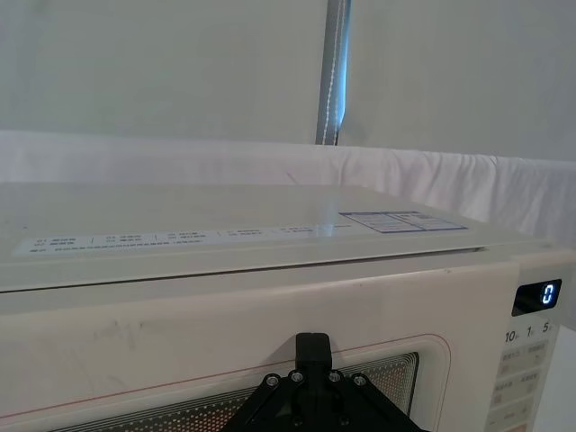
Question: State how much farther from the camera the spot at pixel (548, 112) is than the spot at pixel (372, 98). Tell me briefly.
Answer: About 199 mm further away.

Question: Please verify whether the lens is less than 1000 mm from the spot at pixel (64, 30). Return a boolean.
Answer: True

Question: Quick one: how much further out is the spot at pixel (127, 92) than the spot at pixel (77, 294)? Tell me briefly.
Answer: I'd say 514 mm.

